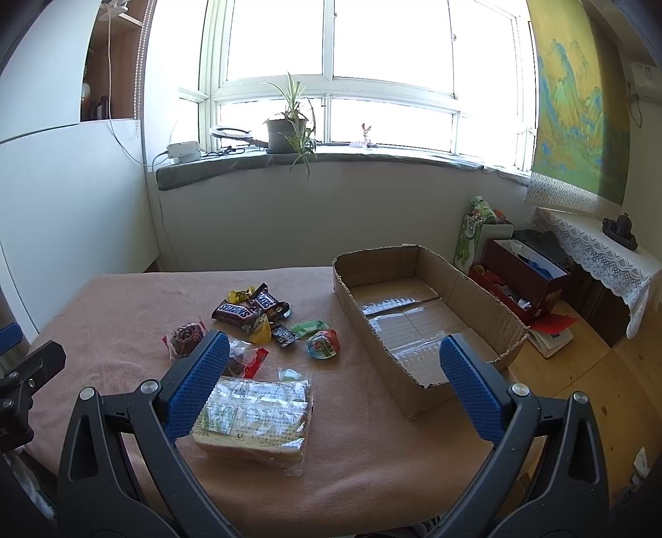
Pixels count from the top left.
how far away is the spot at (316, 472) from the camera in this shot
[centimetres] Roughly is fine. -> 16 cm
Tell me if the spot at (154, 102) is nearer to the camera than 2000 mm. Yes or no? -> yes
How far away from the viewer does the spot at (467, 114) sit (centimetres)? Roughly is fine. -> 139 cm
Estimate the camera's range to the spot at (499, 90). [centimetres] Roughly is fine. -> 130 cm
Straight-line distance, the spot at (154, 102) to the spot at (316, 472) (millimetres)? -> 1101 mm
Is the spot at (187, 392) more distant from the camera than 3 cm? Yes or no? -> yes
